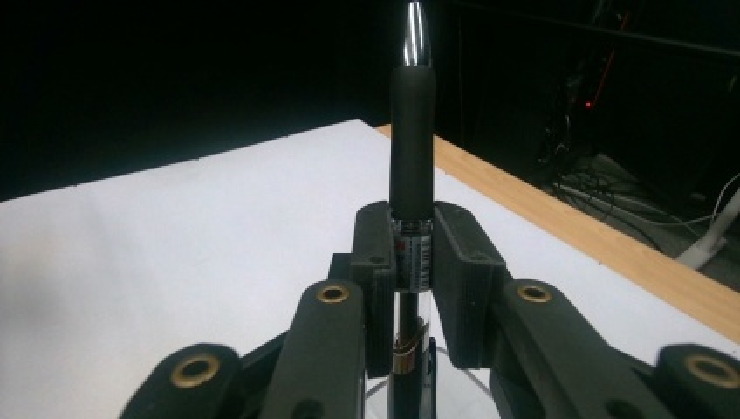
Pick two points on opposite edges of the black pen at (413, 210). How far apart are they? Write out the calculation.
Physical span ≈ 1.1 cm
Edges: (391, 210), (431, 210)
Apparent span = 431 - 391 = 40 px
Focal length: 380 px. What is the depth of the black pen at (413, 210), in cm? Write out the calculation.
Depth = focal length * physical span / apparent span = 380 * 1.1 / 40 = 10.5 cm
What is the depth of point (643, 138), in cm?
161.1
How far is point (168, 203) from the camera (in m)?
0.40
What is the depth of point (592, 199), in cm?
177.8
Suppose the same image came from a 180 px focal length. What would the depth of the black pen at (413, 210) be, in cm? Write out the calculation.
Depth = focal length * physical span / apparent span = 180 * 1.1 / 40 = 5.0 cm
